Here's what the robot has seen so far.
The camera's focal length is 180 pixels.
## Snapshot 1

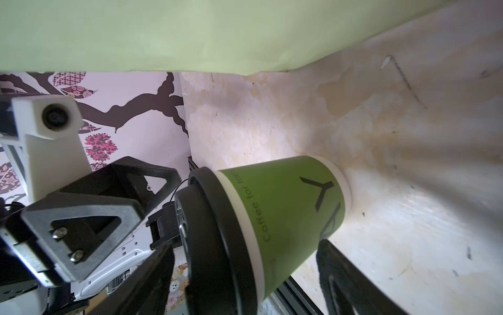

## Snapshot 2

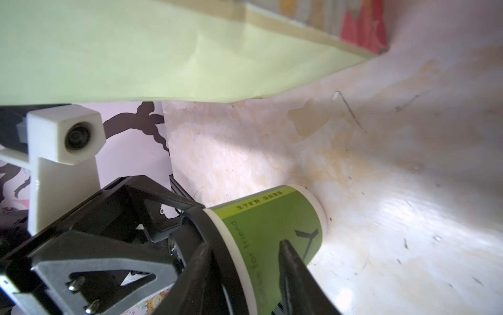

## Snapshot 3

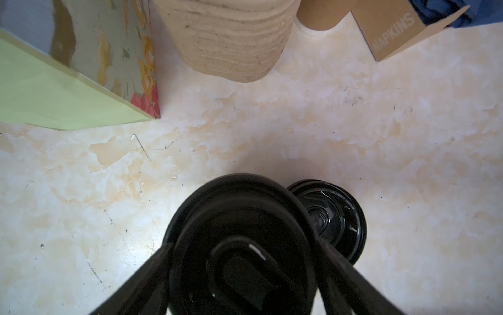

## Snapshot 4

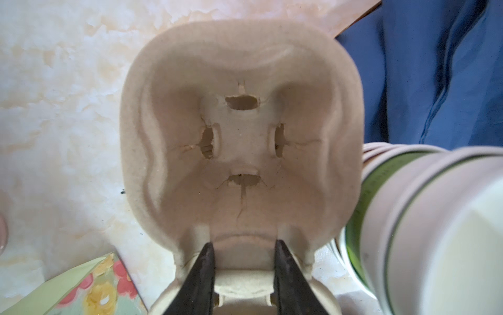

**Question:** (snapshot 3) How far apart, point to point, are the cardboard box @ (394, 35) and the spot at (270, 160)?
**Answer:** 18.9 centimetres

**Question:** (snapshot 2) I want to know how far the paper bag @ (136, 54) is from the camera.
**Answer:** 5.1 centimetres

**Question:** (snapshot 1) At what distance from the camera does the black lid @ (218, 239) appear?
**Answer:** 8.1 centimetres

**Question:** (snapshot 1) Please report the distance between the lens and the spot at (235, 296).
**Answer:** 7.7 centimetres

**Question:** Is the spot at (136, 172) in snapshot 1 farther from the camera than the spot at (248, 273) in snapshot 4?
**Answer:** yes

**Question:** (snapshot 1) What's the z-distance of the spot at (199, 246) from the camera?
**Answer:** 7.9 centimetres

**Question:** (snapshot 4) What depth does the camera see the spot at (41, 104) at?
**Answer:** 22.7 centimetres

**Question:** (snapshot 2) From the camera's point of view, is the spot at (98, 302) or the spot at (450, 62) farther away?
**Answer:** the spot at (98, 302)

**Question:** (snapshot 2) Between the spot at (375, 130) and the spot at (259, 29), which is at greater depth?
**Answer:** the spot at (375, 130)

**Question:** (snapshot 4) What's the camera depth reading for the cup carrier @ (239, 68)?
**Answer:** 8.2 centimetres

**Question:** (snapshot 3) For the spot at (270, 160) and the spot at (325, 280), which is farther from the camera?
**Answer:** the spot at (270, 160)

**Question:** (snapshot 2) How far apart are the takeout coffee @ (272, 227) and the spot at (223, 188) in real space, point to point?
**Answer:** 21.1 centimetres

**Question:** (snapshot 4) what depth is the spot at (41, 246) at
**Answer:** 24.1 centimetres

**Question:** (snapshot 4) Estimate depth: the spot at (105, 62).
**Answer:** 22.6 centimetres

